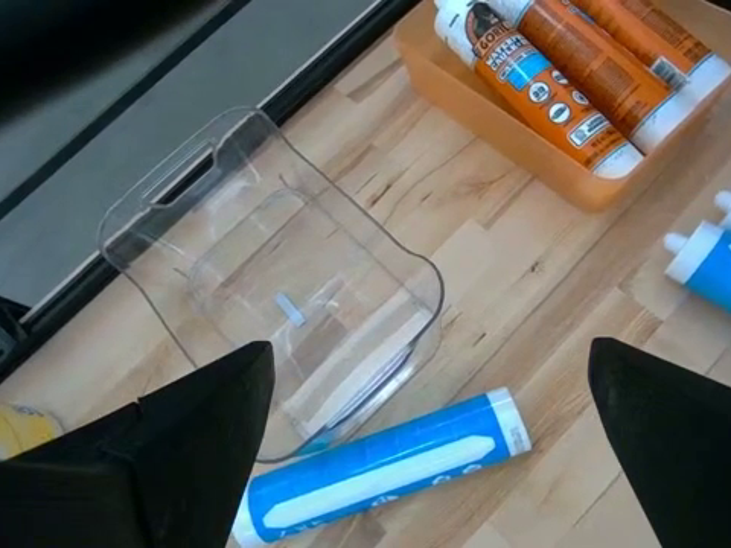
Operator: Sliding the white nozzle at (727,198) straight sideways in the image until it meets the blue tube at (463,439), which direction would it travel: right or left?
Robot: Left.
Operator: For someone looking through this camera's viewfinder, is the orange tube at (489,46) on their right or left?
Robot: Right.
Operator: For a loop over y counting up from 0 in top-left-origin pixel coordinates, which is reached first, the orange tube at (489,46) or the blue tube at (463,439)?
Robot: The orange tube.
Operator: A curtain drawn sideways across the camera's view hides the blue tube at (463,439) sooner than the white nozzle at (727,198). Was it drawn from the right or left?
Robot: Left.
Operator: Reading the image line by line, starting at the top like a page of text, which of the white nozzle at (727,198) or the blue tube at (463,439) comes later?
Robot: The blue tube.
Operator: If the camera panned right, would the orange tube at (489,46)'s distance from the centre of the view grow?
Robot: No.
